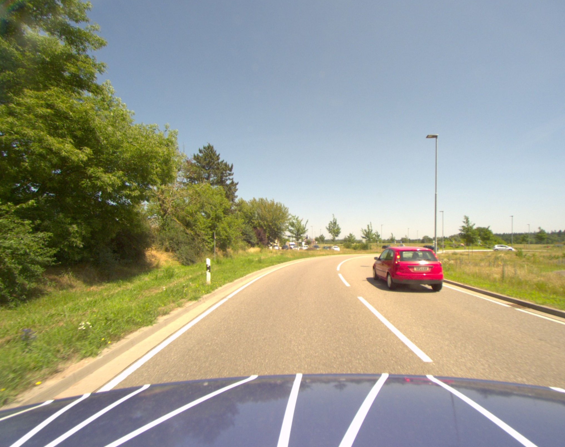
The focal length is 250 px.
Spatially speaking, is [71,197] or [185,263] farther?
[185,263]

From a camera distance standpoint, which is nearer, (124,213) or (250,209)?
(124,213)

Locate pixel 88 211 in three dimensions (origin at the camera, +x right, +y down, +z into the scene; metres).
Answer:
(-7.90, -0.45, 11.08)

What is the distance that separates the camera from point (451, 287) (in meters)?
6.28

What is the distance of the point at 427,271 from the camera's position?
6.47 metres

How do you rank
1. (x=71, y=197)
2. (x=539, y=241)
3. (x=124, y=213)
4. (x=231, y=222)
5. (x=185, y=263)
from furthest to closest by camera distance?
(x=539, y=241) → (x=231, y=222) → (x=185, y=263) → (x=71, y=197) → (x=124, y=213)

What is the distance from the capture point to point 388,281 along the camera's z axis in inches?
313

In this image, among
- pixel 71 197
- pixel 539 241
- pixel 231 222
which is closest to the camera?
pixel 71 197

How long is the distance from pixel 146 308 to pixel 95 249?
681 centimetres

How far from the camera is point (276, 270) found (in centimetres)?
1613

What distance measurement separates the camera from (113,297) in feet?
29.9

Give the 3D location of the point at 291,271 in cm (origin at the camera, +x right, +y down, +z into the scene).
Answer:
(60, 301, 1553)

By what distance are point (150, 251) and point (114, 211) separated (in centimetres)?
528

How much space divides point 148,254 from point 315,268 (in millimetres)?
10440

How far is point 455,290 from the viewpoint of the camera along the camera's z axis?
6.29 m

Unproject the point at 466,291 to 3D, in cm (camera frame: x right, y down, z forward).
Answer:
(645, 237, 824)

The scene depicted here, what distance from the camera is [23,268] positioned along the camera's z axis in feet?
24.2

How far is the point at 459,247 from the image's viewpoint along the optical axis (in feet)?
227

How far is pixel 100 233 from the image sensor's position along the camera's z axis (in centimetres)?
1161

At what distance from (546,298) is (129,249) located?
16.9 m

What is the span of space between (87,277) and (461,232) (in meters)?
36.4

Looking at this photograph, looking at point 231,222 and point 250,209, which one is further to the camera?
point 250,209

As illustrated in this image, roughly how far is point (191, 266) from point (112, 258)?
263 inches
